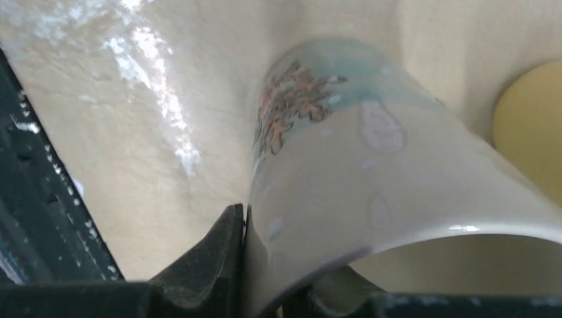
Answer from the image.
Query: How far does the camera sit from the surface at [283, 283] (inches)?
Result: 3.2in
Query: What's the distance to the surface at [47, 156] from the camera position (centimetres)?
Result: 21.5cm
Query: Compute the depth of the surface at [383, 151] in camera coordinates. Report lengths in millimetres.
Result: 97mm
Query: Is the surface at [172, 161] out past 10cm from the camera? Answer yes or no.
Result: yes
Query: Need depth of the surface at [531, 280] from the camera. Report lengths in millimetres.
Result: 115mm
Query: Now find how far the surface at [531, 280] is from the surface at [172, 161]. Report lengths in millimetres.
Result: 174mm
